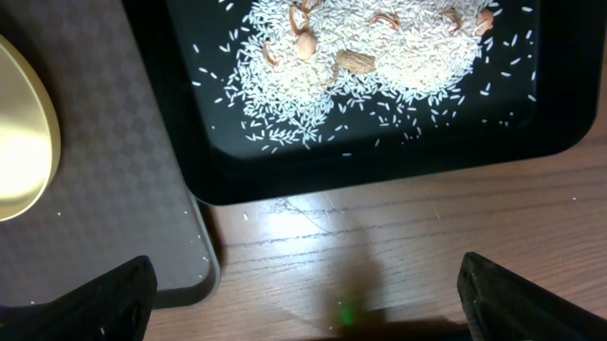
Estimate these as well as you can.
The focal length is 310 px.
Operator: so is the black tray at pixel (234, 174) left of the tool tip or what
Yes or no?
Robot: Yes.
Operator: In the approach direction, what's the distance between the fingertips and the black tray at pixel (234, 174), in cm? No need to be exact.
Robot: 16 cm.
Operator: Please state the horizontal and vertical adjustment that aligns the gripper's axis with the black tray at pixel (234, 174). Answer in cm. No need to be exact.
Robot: Left by 6 cm and down by 4 cm.
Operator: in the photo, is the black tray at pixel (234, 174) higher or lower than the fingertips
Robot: Higher.
